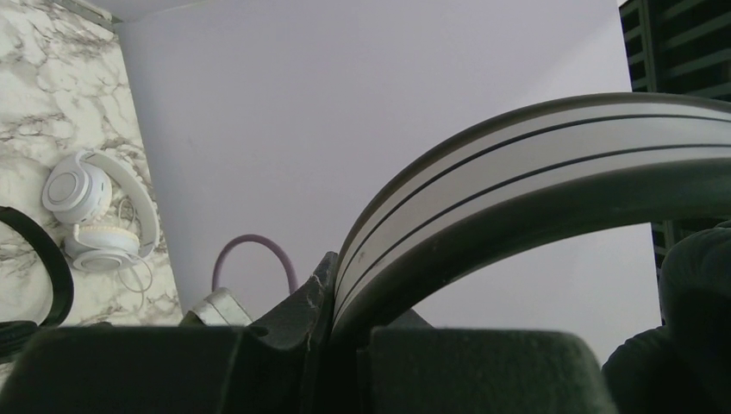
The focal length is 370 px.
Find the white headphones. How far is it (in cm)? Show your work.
Pixel: (103, 247)
Edges: (75, 154), (127, 267)
Span in the image = √((127 - 75)² + (267 - 154)²) = 124 px
Physical span ≈ 17.7 cm
Depth = focal length × physical span / span in the image = 370 × 17.7 / 124 = 52.8 cm
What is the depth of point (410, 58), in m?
0.722
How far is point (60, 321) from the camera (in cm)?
47.1
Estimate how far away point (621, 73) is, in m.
0.694
